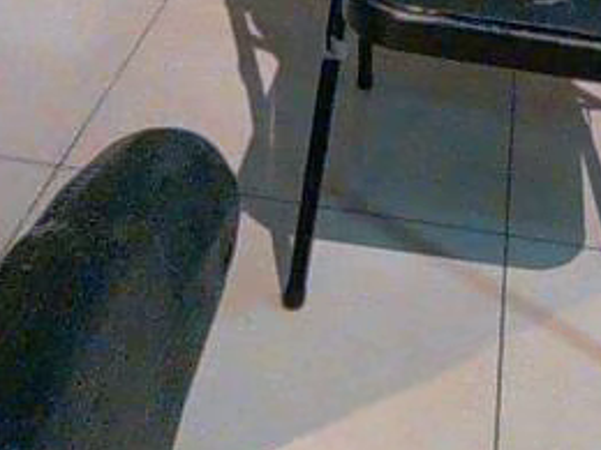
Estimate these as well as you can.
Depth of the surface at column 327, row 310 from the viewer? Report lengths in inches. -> Looks like 39.2 in.
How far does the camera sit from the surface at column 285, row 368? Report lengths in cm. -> 95.0 cm, roughly.
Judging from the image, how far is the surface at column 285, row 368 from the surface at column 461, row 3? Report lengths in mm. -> I'd say 398 mm.
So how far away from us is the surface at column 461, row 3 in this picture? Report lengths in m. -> It's 0.780 m away.
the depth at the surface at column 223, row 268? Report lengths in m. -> 0.107 m, roughly.
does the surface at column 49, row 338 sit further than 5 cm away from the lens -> Yes.
